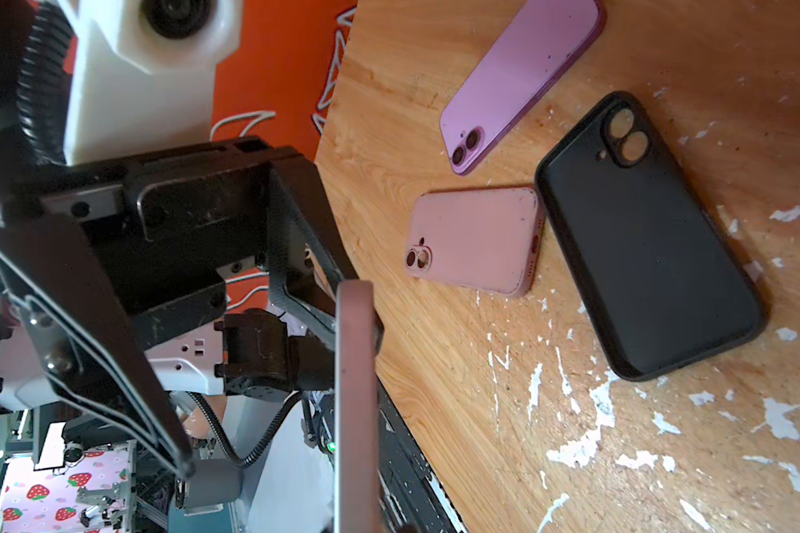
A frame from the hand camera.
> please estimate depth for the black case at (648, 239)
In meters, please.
0.240 m
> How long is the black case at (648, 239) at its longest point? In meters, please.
0.154 m
